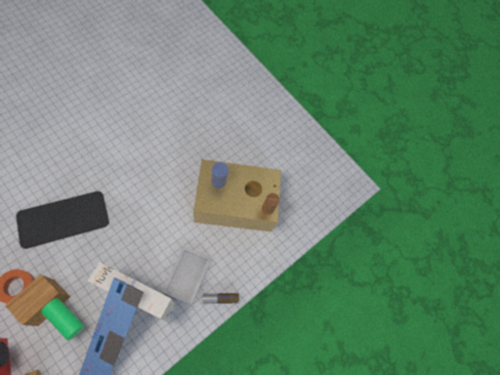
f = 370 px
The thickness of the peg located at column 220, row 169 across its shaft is 2.9 centimeters.
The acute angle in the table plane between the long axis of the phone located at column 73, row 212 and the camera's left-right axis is 19 degrees.
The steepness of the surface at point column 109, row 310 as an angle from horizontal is 42 degrees.
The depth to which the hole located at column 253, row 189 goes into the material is 3.8 centimeters.
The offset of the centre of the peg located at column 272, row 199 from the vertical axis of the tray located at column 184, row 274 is 18.2 centimeters.
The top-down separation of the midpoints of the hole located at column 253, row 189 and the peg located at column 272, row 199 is 4.7 centimeters.
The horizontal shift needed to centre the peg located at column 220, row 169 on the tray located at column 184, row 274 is 17.2 centimeters.
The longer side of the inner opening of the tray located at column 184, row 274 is 7.8 centimeters.
